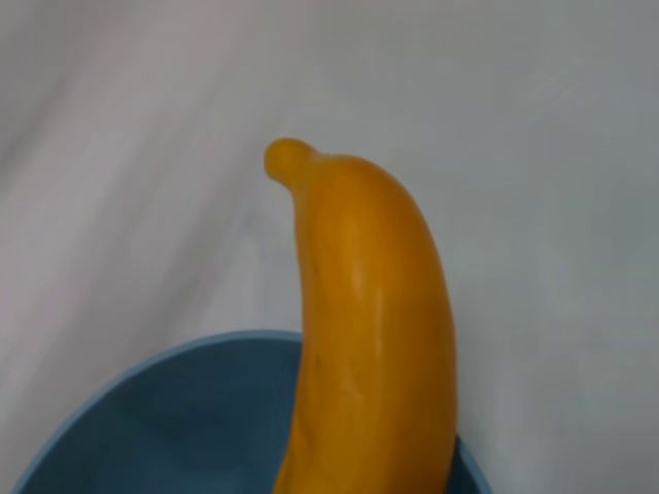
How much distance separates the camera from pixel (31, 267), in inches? 12.9 in.
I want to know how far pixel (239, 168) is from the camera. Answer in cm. 32.3 cm.
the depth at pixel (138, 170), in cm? 33.7 cm.
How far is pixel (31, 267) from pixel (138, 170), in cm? 7.4 cm.
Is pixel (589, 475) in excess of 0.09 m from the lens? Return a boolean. True
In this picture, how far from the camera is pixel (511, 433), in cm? 24.5 cm.
